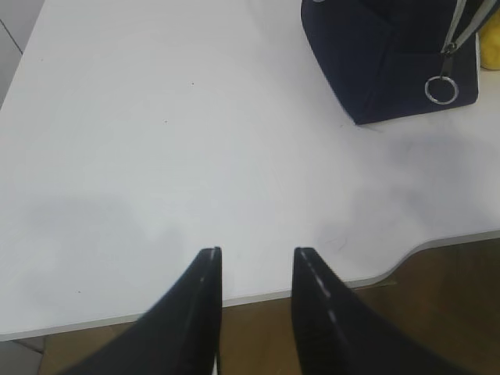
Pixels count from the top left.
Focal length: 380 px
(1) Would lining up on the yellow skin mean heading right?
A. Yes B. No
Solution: A
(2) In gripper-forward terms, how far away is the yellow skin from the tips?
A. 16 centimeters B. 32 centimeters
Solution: B
